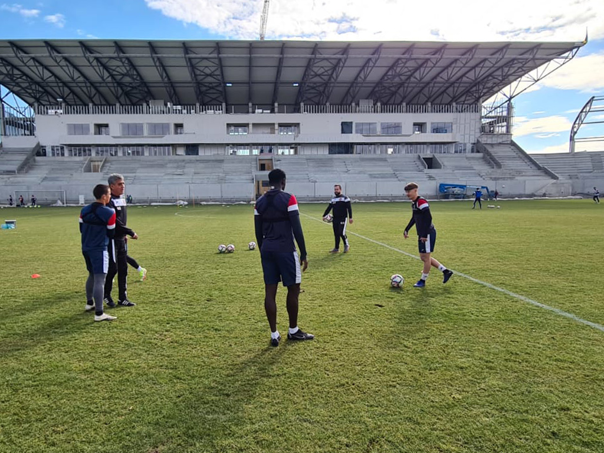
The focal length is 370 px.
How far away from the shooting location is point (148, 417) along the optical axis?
3.09 m

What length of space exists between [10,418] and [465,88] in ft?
223

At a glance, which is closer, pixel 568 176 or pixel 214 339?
pixel 214 339

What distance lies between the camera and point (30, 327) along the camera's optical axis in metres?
5.05

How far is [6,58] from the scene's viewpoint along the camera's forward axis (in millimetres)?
40935

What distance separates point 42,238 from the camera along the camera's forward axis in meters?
13.8

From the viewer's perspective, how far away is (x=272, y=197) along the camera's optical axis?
179 inches

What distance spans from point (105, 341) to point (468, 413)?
4.17m

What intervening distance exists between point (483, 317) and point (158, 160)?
5218 cm

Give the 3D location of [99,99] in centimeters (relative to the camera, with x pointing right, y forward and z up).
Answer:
(-3196, 5608, 1993)

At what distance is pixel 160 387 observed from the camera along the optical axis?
11.7ft

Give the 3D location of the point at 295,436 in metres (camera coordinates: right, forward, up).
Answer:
(-0.06, 2.95, -1.65)

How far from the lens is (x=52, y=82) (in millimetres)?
49188

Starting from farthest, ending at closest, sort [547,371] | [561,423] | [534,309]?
1. [534,309]
2. [547,371]
3. [561,423]

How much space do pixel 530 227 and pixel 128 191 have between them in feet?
127

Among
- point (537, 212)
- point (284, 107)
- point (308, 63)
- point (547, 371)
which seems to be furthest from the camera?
point (284, 107)

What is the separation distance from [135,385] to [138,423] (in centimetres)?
65

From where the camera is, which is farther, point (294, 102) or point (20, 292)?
point (294, 102)

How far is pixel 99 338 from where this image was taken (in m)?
4.74

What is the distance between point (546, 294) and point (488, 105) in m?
68.7

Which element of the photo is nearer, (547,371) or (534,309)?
(547,371)

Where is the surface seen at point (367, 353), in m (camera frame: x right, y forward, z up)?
(0.75, 4.46, -1.49)

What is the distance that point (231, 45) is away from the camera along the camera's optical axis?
144 ft
